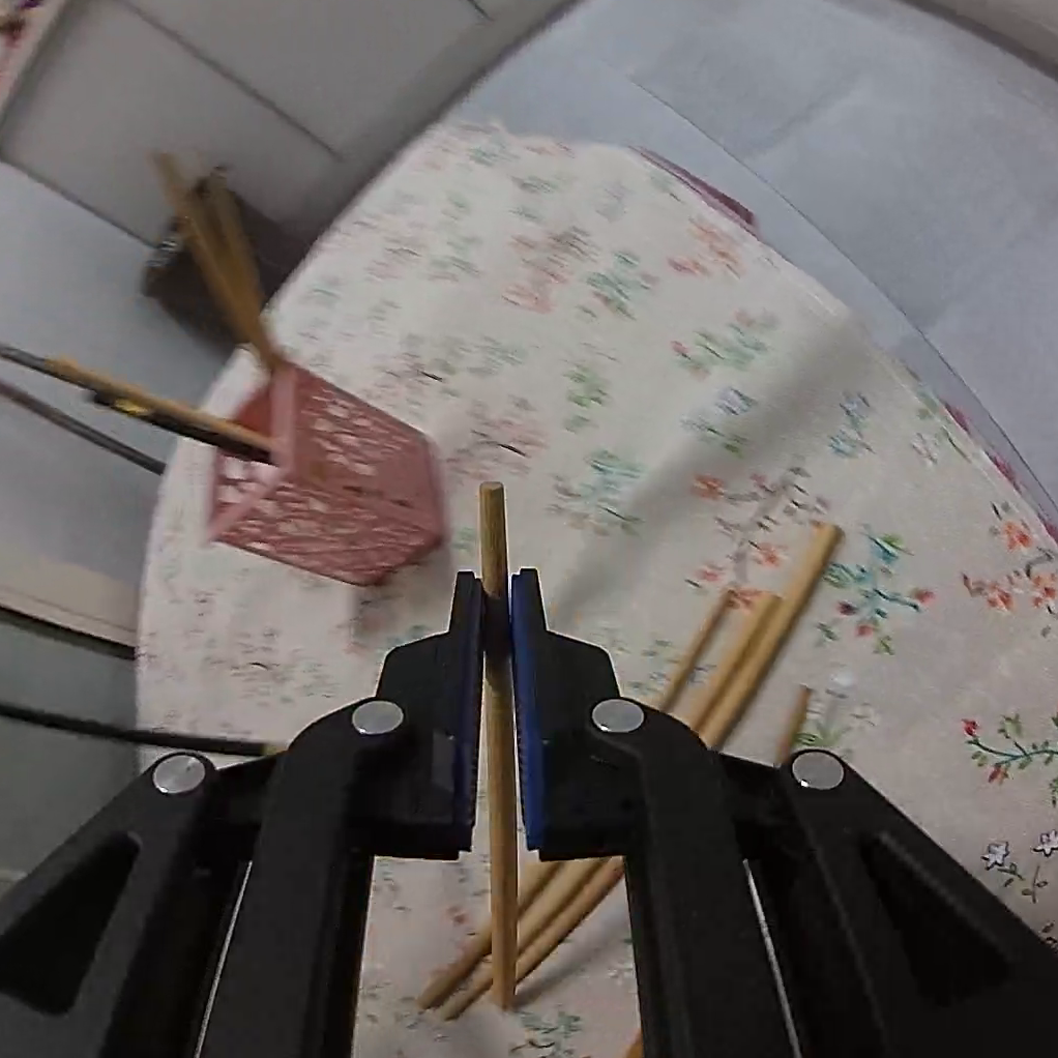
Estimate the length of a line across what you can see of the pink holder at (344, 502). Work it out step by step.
Actual size ≈ 9.2 cm
Edges: (305, 569), (362, 400)
Size in pixels = √((362 − 305)² + (569 − 400)²) = 178 px
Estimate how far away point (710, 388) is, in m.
0.242
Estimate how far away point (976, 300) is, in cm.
40.9
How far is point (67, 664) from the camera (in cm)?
50.7
